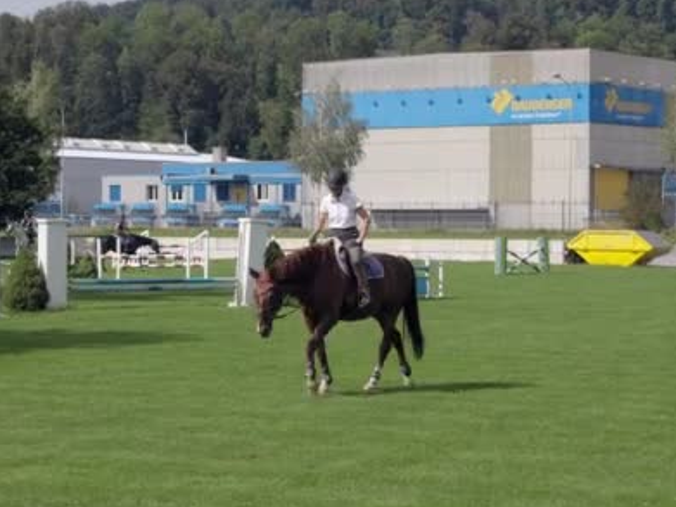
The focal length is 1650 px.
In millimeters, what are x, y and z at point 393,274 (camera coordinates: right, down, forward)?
(607, 228, 18130)

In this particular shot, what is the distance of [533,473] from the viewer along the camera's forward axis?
12165mm

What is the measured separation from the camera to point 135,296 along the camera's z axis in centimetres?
4009

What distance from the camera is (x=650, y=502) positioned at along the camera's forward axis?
36.0 ft

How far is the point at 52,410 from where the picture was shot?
16010 millimetres

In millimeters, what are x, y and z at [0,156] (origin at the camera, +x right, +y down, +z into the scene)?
(-10136, -2912, 50024)

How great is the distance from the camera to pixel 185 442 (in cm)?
1380

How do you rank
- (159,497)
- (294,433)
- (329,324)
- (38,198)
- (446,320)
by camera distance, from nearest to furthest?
1. (159,497)
2. (294,433)
3. (329,324)
4. (446,320)
5. (38,198)

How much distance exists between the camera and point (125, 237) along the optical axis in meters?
58.8

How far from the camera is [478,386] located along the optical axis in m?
18.3

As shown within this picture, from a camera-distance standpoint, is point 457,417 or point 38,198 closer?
point 457,417

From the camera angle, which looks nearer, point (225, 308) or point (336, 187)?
point (336, 187)

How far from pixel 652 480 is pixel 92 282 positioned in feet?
85.5

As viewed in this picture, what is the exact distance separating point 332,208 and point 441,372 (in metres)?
3.02

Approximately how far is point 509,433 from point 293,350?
9.12 meters

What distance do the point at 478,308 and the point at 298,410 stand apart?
18526 millimetres

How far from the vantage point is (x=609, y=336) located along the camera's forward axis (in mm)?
26076

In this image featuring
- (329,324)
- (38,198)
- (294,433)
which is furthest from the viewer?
(38,198)

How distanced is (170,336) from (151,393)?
8.52 m

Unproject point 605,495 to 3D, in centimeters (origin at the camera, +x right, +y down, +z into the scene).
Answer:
(183, 165, 1122)

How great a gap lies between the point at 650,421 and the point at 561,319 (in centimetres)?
1546

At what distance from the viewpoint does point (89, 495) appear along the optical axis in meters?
11.2

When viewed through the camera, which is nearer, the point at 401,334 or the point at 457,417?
the point at 457,417
